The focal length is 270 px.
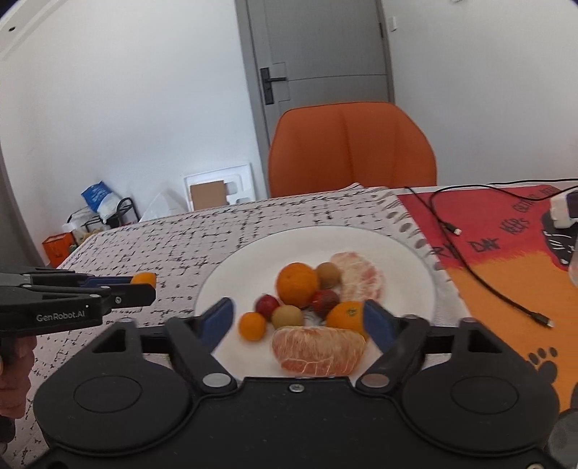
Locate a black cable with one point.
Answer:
[484, 285]

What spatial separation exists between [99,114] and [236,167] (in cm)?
115.8

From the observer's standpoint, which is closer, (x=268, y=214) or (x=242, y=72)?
(x=268, y=214)

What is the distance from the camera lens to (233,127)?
154.6 cm

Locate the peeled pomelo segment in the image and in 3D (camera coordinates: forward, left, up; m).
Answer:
(318, 350), at (0.175, -0.015, -0.077)

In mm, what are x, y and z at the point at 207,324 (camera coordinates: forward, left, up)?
(104, 37, -36)

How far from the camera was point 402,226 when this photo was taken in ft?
1.117

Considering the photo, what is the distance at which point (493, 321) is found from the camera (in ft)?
0.648

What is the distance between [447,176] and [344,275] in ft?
3.526

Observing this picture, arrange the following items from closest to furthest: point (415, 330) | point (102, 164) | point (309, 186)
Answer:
point (415, 330) < point (309, 186) < point (102, 164)

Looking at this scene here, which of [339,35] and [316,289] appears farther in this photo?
[339,35]

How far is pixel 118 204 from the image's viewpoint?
5.290ft

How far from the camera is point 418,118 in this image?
1221 millimetres

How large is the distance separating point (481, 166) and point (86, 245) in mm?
1228

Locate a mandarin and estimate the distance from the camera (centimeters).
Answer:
(297, 284), 23.1 centimeters

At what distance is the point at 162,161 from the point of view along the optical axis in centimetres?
162.0

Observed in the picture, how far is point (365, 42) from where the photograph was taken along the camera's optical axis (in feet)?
4.214

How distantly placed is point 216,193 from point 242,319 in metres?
1.586

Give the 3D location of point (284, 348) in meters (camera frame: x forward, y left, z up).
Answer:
(0.188, 0.009, -0.081)

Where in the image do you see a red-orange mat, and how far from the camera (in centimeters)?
(505,253), 27.5 centimeters

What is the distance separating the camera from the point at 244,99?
146.2 cm
